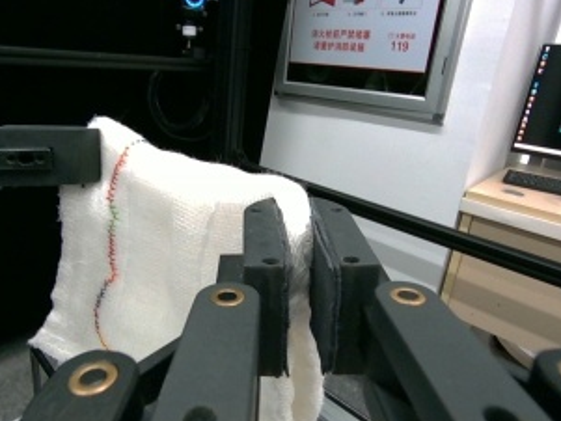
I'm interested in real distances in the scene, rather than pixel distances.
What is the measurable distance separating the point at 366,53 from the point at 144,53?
691 mm

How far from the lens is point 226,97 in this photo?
1.311m

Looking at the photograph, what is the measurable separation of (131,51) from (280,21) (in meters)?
0.549

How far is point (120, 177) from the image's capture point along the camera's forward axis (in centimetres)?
16.8

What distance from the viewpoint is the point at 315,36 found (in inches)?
53.69

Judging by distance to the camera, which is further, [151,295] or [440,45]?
[440,45]

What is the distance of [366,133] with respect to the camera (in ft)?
4.401

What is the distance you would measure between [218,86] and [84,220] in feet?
3.979

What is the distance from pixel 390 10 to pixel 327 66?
10.18 inches

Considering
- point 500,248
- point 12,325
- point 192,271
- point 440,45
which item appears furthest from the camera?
point 12,325

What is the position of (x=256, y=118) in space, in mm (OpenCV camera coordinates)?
(-93, -347, 1519)

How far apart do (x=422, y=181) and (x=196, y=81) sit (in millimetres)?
815

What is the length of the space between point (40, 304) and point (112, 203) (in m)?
1.508

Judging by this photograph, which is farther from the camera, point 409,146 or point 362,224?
point 362,224

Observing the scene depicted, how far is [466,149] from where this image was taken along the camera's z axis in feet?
3.811

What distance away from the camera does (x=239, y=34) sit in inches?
49.33

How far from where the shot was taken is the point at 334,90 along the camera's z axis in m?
1.357

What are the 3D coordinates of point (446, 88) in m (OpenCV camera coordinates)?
(0.460, -0.340, 1.149)

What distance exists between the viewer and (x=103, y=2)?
109.3 cm

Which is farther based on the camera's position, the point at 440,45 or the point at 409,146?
the point at 409,146

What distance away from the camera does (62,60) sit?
3.171 ft

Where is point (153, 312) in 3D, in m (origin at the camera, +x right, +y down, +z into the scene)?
(-0.055, 0.044, 0.172)

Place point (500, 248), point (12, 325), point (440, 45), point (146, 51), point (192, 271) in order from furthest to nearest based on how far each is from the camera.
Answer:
point (12, 325) → point (146, 51) → point (440, 45) → point (500, 248) → point (192, 271)
